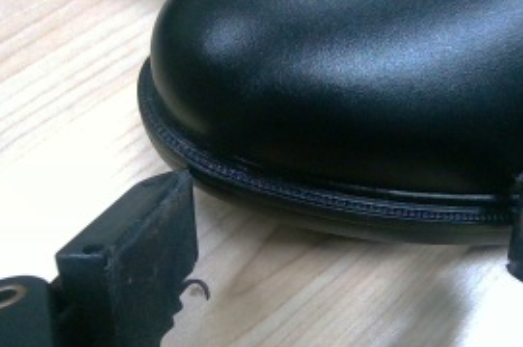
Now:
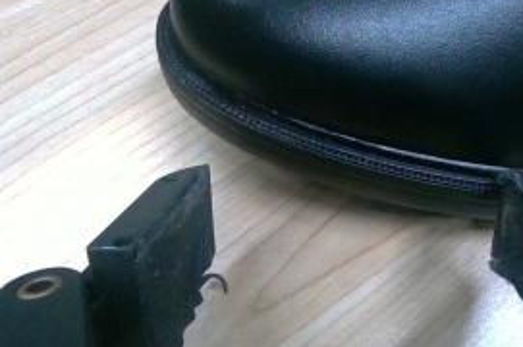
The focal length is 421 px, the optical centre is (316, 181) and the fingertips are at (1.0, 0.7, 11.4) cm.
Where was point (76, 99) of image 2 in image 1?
[42, 98]
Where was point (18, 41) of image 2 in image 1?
out of view
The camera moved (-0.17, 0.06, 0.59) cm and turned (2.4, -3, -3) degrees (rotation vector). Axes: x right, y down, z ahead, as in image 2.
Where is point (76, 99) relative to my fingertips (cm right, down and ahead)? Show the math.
In image 1: (42, 98)
Lens distortion: small
Corrected for the turn = (42, 98) rotated by (-2.4, 3, 3) degrees = (78, 105)
Shift in y = 105 − 99 = 6 px, too small to triangulate
Depth by eye ≈ 13.9 cm
Right of the camera = (x − centre x) × depth / focal length = (76 − 316) × 13.9 / 421 = -7.9 cm
Down from the camera = (y − centre y) × depth / focal length = (99 − 181) × 13.9 / 421 = -2.7 cm
From the fingertips = (right, down, depth) − fingertips = (-7.9, -2.7, 13.9) − (1.0, 0.7, 11.4) = (-8.9, -3.4, 2.5) cm
Between the fingers? no
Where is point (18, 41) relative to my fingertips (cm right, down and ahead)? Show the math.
In image 1: out of view, so can't triangulate
Depth by eye ≈ 15.1 cm
Right of the camera = (x − centre x) × depth / focal length = (18 − 316) × 15.1 / 421 = -10.7 cm
Down from the camera = (y − centre y) × depth / focal length = (41 − 181) × 15.1 / 421 = -5.0 cm
From the fingertips = (right, down, depth) − fingertips = (-10.7, -5.0, 15.1) − (1.0, 0.7, 11.4) = (-11.7, -5.7, 3.7) cm
Between the fingers? no
